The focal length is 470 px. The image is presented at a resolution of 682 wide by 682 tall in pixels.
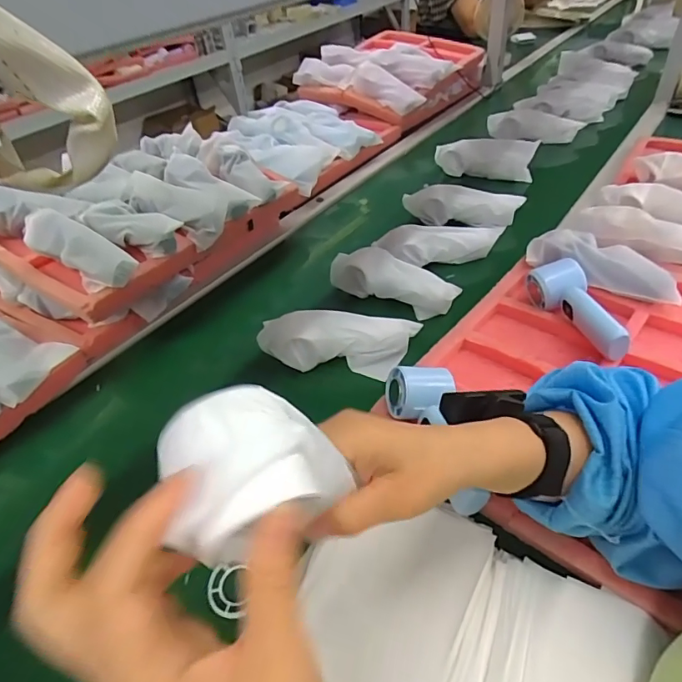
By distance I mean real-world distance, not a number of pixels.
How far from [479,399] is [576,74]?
120.4 cm

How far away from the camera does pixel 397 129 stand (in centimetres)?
109.8

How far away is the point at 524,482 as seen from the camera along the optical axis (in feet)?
1.065

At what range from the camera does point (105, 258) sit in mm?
597

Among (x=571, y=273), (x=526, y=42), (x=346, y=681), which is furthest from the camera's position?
(x=526, y=42)

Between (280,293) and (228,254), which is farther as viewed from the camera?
(280,293)

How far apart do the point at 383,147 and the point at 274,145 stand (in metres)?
0.253

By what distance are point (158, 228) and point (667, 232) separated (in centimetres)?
69.6

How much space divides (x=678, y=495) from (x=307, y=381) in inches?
16.43

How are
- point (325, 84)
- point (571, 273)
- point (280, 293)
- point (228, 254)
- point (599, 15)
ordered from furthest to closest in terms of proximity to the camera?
point (599, 15) > point (325, 84) > point (280, 293) > point (228, 254) > point (571, 273)

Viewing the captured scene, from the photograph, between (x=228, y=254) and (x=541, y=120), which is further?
(x=541, y=120)

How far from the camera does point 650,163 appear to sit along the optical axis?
0.767m

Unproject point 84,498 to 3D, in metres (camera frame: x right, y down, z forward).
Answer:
(-0.101, 0.062, 0.184)

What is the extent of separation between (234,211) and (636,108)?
52.66 inches

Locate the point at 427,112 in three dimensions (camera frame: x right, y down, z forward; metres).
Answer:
(0.220, -0.582, 1.187)

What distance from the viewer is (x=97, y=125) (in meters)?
0.139

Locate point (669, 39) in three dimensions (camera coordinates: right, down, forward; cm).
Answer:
(98.4, -90.4, 139.9)

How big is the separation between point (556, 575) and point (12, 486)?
0.616 m

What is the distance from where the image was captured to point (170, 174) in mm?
749

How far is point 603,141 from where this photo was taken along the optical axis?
113.0 centimetres

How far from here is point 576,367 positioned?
1.220 feet

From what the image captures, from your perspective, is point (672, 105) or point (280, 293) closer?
point (280, 293)

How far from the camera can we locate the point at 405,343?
23.31 inches
